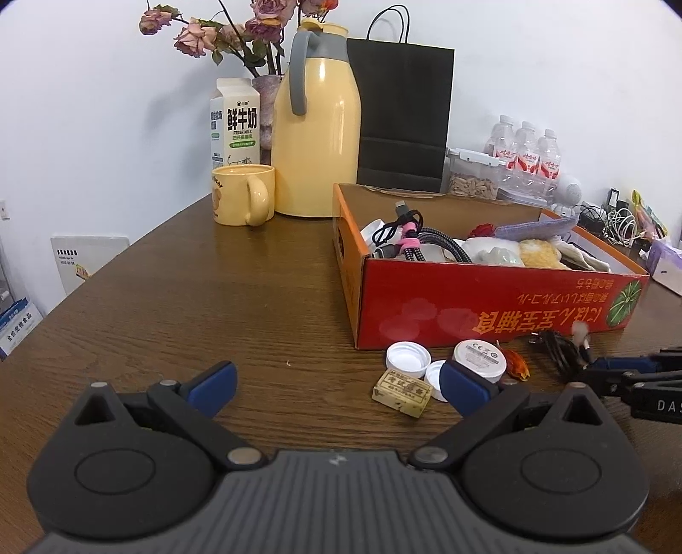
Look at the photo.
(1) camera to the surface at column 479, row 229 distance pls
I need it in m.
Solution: Looks like 0.391 m.
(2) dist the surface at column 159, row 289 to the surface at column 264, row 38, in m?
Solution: Somewhere around 0.437 m.
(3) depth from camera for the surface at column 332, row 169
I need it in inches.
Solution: It's roughly 17.7 in from the lens.
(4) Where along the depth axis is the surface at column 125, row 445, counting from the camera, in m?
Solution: The surface at column 125, row 445 sits about 0.053 m away.
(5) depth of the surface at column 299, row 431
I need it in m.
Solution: That's 0.160 m.
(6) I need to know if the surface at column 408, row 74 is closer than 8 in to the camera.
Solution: no
